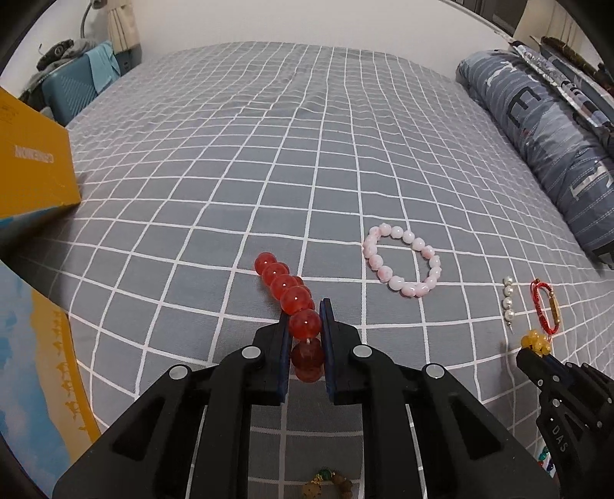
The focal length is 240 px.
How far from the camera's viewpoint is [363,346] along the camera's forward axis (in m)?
0.078

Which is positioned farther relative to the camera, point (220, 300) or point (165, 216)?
point (165, 216)

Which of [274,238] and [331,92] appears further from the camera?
[331,92]

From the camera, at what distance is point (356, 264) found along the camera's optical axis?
0.187m

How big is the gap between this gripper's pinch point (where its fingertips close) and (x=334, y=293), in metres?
0.045

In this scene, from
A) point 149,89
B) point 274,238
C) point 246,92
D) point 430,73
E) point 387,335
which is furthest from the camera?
point 430,73

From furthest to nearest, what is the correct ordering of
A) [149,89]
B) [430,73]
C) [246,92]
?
[430,73] > [149,89] > [246,92]

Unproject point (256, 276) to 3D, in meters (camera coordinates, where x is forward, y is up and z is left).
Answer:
(0.173, -0.018, 0.036)

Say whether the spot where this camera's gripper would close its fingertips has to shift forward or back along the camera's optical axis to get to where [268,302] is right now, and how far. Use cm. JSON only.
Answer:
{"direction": "forward", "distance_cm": 3.1}

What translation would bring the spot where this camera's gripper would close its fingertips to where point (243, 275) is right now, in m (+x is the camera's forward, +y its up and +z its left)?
(0.042, 0.017, 0.046)

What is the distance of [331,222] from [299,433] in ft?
0.563

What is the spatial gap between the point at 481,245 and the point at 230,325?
269mm

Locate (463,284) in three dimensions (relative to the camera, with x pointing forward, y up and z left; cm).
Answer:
(18.3, -3.0, -14.7)

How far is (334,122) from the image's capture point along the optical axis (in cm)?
35.2

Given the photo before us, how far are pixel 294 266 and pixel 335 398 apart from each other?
0.412 feet

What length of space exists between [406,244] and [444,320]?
0.079 meters

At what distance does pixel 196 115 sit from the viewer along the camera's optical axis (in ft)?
1.154

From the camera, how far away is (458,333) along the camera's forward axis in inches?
6.06

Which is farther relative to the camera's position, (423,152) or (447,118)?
(447,118)

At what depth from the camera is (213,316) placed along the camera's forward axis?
0.151 m

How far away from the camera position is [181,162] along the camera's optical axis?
25.6cm

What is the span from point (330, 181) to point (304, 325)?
0.194m

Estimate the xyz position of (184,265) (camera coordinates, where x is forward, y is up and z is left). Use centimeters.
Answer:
(17.1, -1.1, 9.7)

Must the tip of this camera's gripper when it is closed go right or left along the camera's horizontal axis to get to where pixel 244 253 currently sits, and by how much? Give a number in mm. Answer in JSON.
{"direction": "left", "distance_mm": 48}

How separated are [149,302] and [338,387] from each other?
15.4cm

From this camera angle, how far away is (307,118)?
352 millimetres

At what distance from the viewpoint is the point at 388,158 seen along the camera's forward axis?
301 millimetres
